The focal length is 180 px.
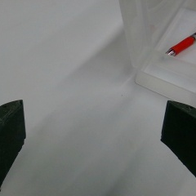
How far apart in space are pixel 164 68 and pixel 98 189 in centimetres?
15.9

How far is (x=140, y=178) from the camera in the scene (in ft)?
0.479

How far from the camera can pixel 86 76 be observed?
21.0 centimetres

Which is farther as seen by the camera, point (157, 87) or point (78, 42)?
point (78, 42)

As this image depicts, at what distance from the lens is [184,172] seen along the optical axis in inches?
5.98

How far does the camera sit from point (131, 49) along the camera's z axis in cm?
18.7

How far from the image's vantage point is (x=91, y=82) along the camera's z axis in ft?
0.669

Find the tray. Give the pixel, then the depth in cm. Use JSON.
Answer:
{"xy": [187, 57], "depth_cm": 24.0}

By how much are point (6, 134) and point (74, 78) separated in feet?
0.461

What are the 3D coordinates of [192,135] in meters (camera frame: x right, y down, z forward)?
(0.042, 0.017, 0.085)

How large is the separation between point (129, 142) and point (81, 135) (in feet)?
0.145

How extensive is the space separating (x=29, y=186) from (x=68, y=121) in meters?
0.064

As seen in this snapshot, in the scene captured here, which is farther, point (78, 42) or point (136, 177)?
point (78, 42)

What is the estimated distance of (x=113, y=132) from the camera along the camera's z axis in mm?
168

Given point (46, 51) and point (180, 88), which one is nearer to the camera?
point (180, 88)

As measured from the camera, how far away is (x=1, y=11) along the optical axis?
29.1cm

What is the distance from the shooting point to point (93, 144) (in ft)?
0.526

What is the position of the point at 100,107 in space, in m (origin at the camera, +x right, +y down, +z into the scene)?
(0.002, 0.010, 0.185)
